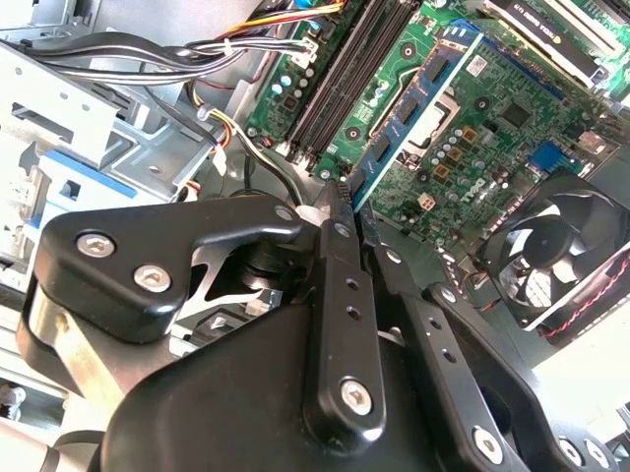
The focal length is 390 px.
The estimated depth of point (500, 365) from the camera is 99 mm.
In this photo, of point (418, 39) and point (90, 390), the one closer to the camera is point (90, 390).
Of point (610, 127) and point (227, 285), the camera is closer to point (227, 285).
